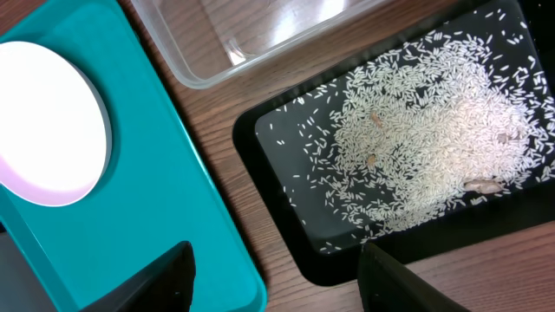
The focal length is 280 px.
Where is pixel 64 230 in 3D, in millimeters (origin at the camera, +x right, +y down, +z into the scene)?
(-279, 100, 369)

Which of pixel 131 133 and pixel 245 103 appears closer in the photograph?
pixel 245 103

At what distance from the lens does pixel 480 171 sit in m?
0.26

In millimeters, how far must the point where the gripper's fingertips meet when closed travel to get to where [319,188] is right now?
200

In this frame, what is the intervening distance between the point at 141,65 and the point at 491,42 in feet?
1.07

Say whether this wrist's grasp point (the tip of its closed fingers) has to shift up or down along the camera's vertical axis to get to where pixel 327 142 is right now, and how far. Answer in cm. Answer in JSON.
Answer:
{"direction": "up", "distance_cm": 4.7}

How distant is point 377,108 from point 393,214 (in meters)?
0.11

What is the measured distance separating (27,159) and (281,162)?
31.9 centimetres

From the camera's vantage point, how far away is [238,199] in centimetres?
31.3

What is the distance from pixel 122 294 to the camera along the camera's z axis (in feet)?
0.20

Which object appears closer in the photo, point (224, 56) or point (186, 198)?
point (224, 56)

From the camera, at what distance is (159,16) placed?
28.2cm

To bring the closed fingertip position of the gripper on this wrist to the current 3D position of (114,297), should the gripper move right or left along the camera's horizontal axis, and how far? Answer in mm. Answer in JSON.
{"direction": "left", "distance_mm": 34}

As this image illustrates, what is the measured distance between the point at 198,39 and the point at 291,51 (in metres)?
0.10

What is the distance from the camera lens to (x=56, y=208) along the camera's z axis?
0.36 meters

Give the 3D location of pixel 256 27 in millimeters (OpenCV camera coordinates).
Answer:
(-18, -121, 266)

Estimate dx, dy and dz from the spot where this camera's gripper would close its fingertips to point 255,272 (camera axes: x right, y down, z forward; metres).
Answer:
(-0.022, 0.098, 0.221)

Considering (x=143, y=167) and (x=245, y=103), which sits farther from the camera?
(x=143, y=167)

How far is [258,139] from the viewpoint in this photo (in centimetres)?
28.9

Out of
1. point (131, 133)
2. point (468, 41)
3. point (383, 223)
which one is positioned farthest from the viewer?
point (131, 133)

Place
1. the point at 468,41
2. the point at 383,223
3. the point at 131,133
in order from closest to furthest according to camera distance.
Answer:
the point at 468,41 < the point at 383,223 < the point at 131,133

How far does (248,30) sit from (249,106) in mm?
72

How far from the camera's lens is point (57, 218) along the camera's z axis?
0.37m

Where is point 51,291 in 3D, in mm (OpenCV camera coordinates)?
(-308, 189, 385)

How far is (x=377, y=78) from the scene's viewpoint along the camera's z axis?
25.4 cm

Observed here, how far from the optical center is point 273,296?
334 millimetres

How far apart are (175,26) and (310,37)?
135 millimetres
